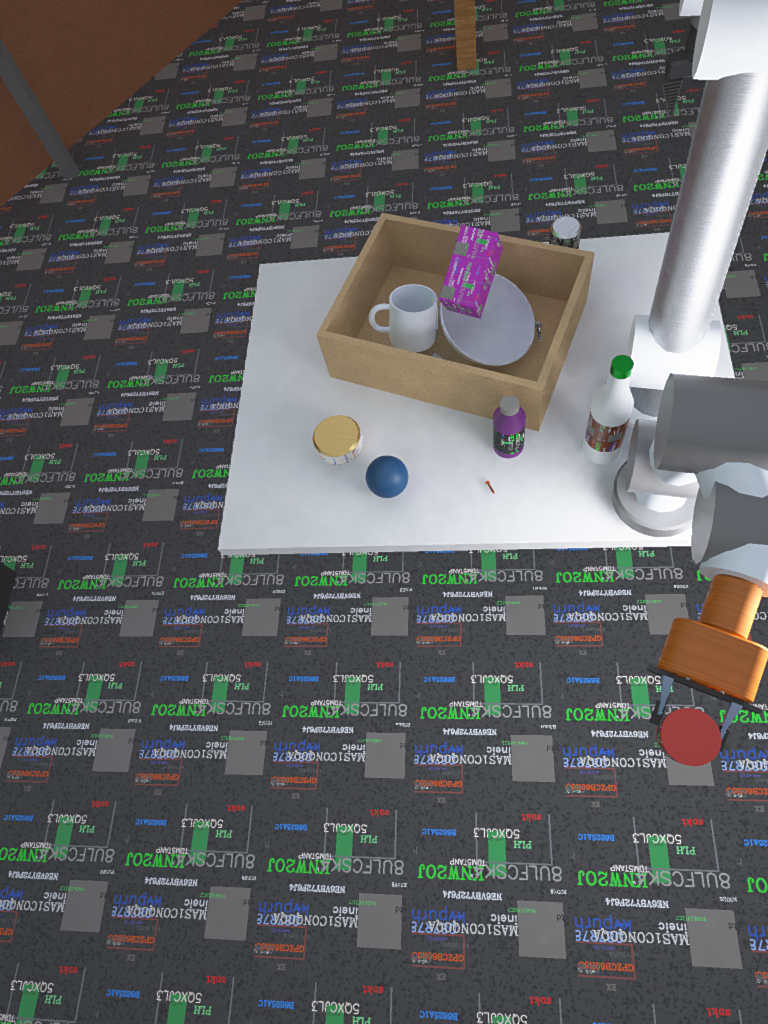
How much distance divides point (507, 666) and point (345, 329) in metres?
1.061

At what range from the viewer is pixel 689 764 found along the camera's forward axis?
2.278ft

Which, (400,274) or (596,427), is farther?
(400,274)

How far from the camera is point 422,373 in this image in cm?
122.3

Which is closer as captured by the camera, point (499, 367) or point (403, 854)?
point (499, 367)

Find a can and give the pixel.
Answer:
(338, 439)

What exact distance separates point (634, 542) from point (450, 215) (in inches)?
77.36

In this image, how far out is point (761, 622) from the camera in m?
1.912

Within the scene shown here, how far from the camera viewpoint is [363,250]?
1.319 metres

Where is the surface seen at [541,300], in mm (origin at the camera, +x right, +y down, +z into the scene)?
(296, -398, 1361)

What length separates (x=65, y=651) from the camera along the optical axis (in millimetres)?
2151

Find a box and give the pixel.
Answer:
[471,271]

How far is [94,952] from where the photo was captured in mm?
1785

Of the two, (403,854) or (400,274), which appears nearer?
(400,274)

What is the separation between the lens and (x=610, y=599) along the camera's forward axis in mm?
1995

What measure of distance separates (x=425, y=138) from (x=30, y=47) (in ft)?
5.300

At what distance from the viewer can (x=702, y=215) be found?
88.8 cm

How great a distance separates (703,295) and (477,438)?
42.0 cm

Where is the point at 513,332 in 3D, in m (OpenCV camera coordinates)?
(0.238, -0.330, 1.331)
